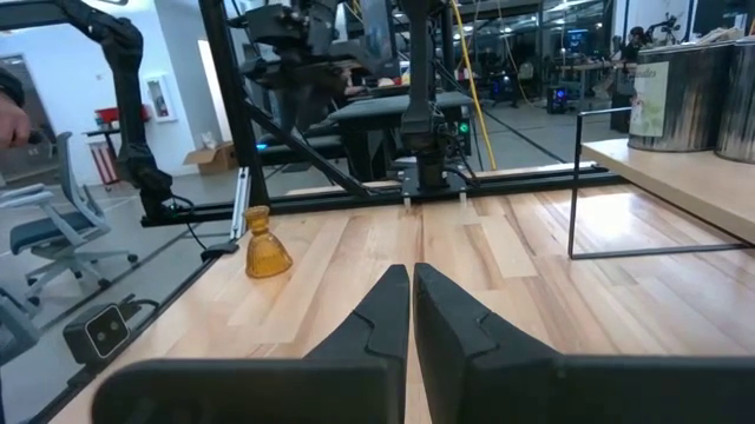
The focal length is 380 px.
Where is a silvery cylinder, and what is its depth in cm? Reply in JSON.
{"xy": [682, 71], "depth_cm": 32.8}
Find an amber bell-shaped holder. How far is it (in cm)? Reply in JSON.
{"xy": [268, 259], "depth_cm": 54.4}
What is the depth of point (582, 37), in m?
4.596
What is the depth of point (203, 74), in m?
5.421
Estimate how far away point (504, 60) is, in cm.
482.7
